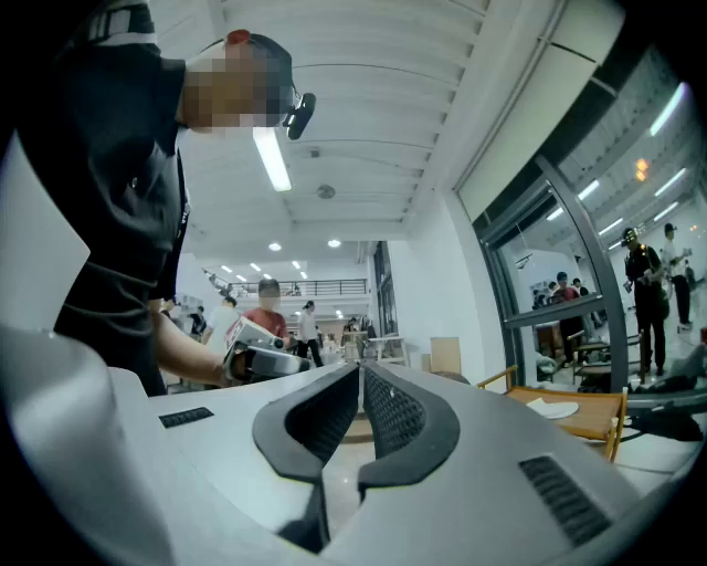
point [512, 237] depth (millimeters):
1190
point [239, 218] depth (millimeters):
2288
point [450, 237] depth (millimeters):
1587
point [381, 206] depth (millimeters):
2405
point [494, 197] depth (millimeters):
1148
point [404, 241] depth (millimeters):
2923
